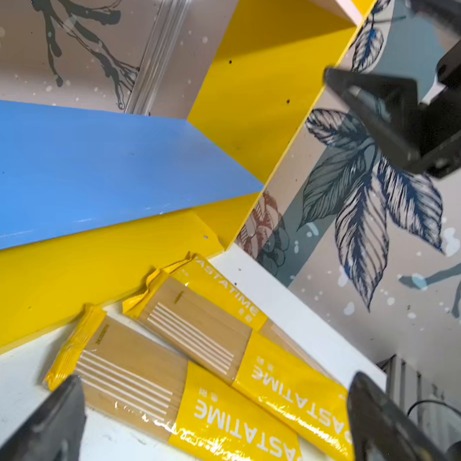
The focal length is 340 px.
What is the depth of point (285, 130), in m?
0.54
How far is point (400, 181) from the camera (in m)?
0.57
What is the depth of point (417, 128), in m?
0.23
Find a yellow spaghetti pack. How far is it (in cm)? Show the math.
Location: (143, 386)
Edges: (65, 344), (301, 454)
Size in the image = √((301 - 65)² + (454 - 344)²) = 260 px
True size ≈ 26.3 cm
Distance = focal length × true size / size in the image = 340 × 26.3 / 260 = 34.4 cm
